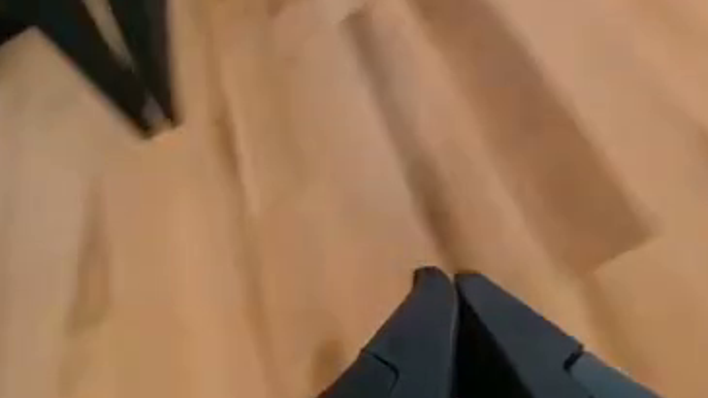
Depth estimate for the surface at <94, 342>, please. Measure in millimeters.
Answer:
Close to 358 millimeters.
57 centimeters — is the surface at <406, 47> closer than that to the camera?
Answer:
yep
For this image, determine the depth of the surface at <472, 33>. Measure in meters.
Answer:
About 0.351 meters.
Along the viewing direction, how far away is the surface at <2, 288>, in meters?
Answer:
Around 0.419 meters.
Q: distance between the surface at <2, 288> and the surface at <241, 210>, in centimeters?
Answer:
18.0 centimeters or so.
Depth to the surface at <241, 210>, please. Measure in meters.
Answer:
0.360 meters from the camera.
